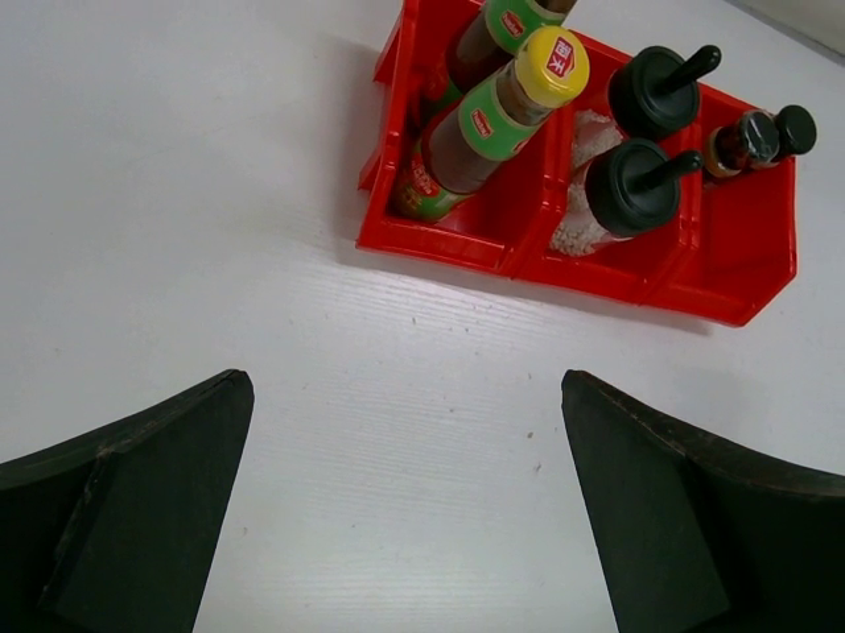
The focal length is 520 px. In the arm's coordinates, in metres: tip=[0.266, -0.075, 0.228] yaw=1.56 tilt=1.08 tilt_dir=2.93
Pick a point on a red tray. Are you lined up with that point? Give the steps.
Red tray: pixel (722, 260)
Where the gripper would land if it went straight down: (307, 394)
Gap right in the picture ≈ 0.378 m
Gap up in the picture ≈ 0.125 m
Picture right, in the arm's axes = (cos(yaw), sin(yaw)) = (cos(1.56), sin(1.56)) = (0.011, 1.000)
Picture up, in the arm's axes = (-sin(yaw), cos(yaw)) = (-1.000, 0.011)
Move = gap right · picture right + gap up · picture up = 0.378 · (0.011, 1.000) + 0.125 · (-1.000, 0.011) = (-0.121, 0.379) m
New position = tip + move = (0.266, -0.075) + (-0.121, 0.379) = (0.145, 0.304) m
Length of the move = √((-0.121)² + 0.379²) = 0.398 m
Lined up (within 0.02 m)? 0.398 ≥ 0.02, so no
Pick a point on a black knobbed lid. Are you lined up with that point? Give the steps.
Black knobbed lid: pixel (655, 98)
Where the gripper would land if it went straight down: (307, 394)
Gap right in the picture ≈ 0.214 m
Gap up in the picture ≈ 0.199 m
Picture right, in the arm's axes = (cos(yaw), sin(yaw)) = (cos(1.56), sin(1.56)) = (0.011, 1.000)
Picture up, in the arm's axes = (-sin(yaw), cos(yaw)) = (-1.000, 0.011)
Move = gap right · picture right + gap up · picture up = 0.214 · (0.011, 1.000) + 0.199 · (-1.000, 0.011) = (-0.197, 0.216) m
New position = tip + move = (0.266, -0.075) + (-0.197, 0.216) = (0.069, 0.141) m
Length of the move = √((-0.197)² + 0.216²) = 0.292 m
Lined up (within 0.02 m)? 0.292 ≥ 0.02, so no
